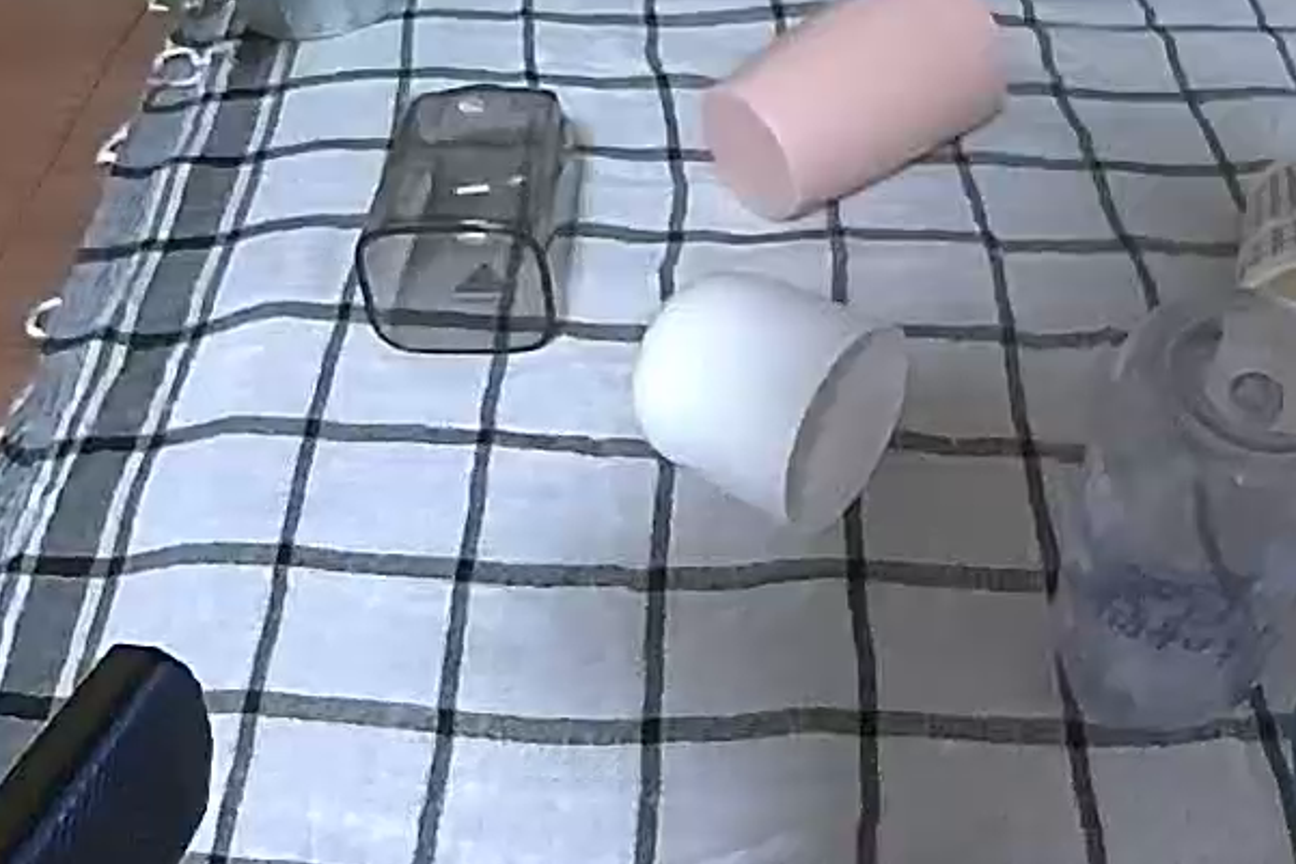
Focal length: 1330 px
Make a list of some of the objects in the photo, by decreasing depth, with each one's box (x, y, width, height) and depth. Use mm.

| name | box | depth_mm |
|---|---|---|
| gray transparent cup | [356, 86, 218, 267] | 493 |
| white cup | [634, 274, 274, 258] | 369 |

